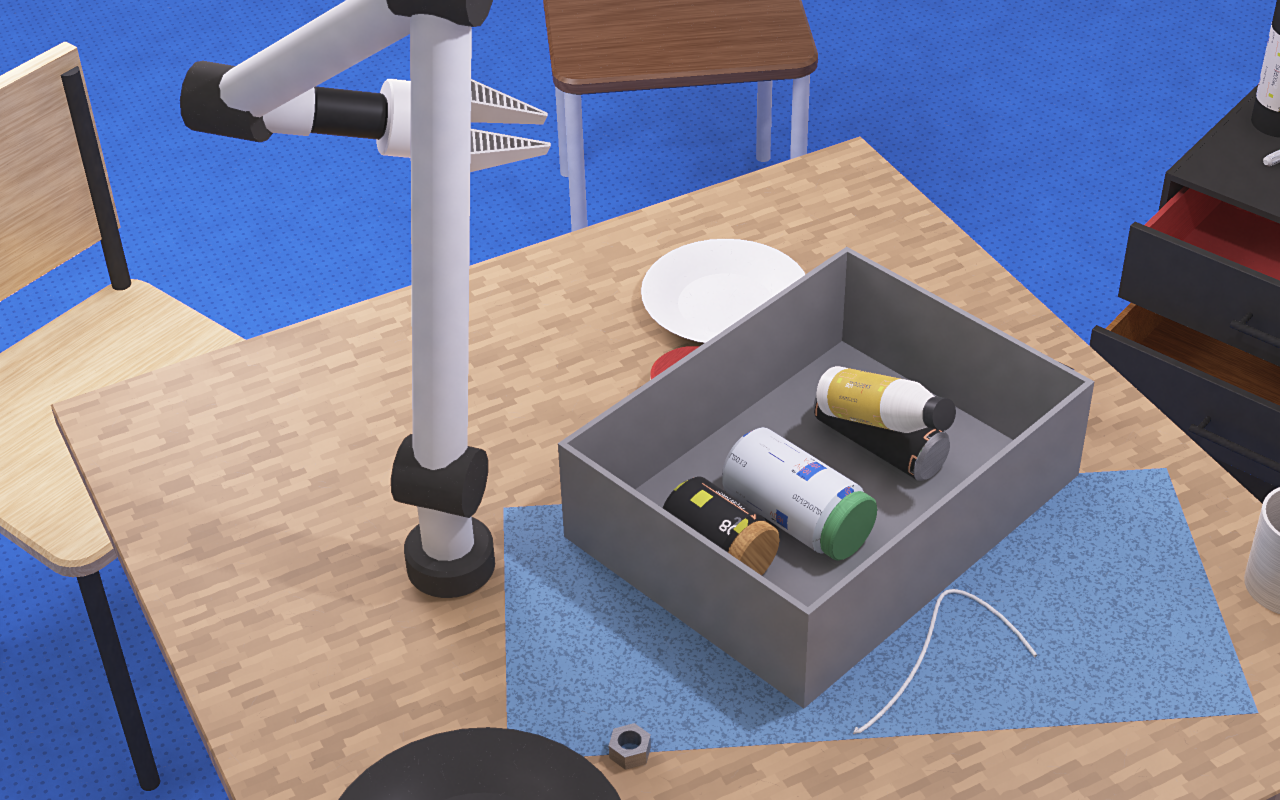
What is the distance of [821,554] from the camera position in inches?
73.00

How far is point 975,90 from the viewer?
13.227 ft

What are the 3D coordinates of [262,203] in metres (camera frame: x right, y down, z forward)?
(-0.717, -0.373, 3.797)

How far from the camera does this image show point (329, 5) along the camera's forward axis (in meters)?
4.336

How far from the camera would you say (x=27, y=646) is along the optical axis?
2974 millimetres

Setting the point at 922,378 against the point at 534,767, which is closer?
the point at 534,767

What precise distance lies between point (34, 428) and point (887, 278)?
1.251 meters

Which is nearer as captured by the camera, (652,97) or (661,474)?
(661,474)

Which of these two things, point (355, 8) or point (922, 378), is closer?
point (355, 8)

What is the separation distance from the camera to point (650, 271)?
2147 millimetres

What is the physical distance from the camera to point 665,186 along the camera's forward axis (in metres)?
3.809

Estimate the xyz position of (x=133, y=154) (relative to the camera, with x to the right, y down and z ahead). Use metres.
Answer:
(-0.995, -0.482, 3.929)

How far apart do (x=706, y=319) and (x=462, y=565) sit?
447 millimetres

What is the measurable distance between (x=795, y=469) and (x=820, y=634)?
208mm

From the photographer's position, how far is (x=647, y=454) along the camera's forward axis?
1.911m

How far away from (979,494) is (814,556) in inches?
6.68

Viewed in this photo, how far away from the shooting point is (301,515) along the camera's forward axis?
6.275 feet
